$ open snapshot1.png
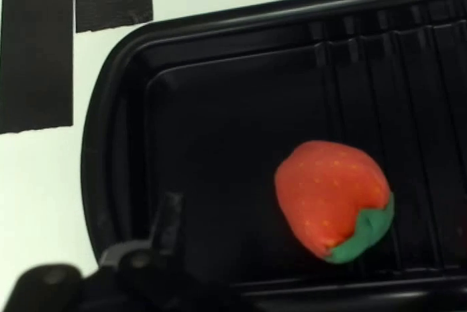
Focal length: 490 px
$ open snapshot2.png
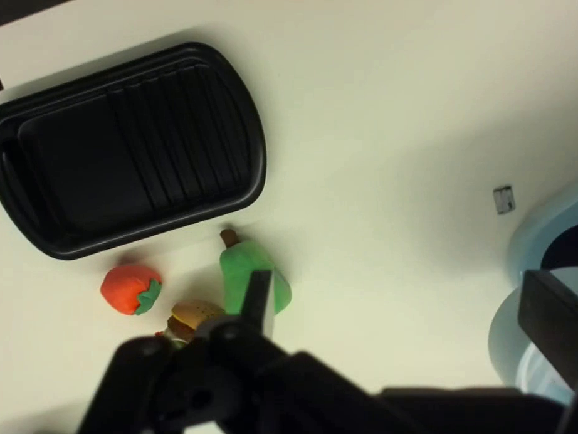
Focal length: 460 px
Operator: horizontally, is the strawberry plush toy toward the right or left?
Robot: left
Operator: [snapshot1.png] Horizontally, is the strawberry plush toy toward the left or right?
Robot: right
